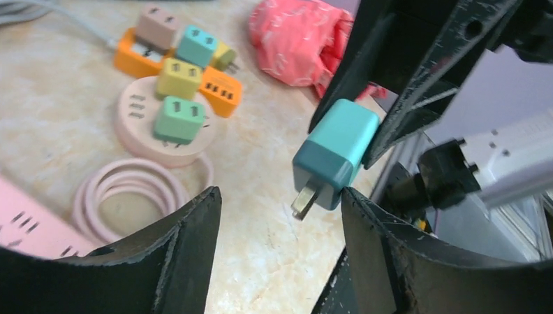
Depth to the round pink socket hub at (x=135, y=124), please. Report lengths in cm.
31.1 centimetres
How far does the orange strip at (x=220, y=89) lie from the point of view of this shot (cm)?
40.3 centimetres
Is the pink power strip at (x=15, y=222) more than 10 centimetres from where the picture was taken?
yes
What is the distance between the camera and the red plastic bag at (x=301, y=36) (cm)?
47.4 centimetres
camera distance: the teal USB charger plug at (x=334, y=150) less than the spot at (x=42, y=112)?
yes
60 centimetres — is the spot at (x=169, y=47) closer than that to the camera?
yes
